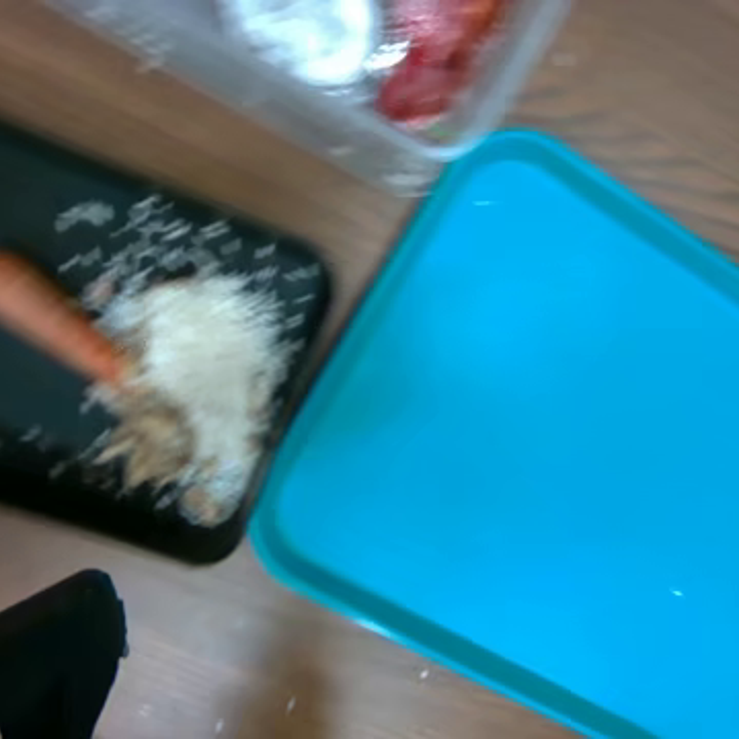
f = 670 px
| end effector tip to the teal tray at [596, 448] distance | 340 millimeters. |
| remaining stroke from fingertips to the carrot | 247 millimeters. |
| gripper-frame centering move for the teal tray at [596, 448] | 98 millimeters right; 157 millimeters down. |
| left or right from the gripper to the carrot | Left. |
